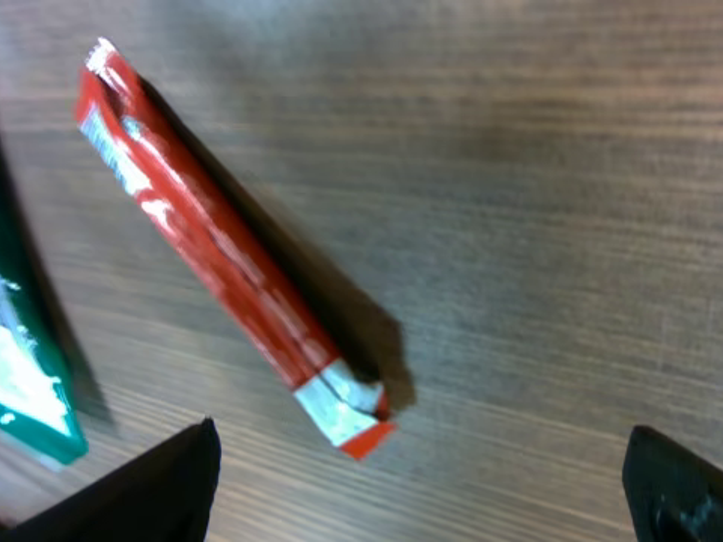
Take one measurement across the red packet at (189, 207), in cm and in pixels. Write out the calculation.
Real size: about 15.3 cm
Edge pixels: (82, 71), (376, 445)
Size in pixels = sqrt((376 - 82)^2 + (445 - 71)^2) = 476 px
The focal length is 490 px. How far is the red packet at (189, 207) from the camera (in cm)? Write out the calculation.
Depth = focal length * real size / size in pixels = 490 * 15.3 / 476 = 15.8 cm
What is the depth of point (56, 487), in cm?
34.1
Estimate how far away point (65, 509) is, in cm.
6.2
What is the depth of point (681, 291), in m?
0.114
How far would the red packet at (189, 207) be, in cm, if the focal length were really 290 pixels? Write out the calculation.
Depth = focal length * real size / size in pixels = 290 * 15.3 / 476 = 9.3 cm
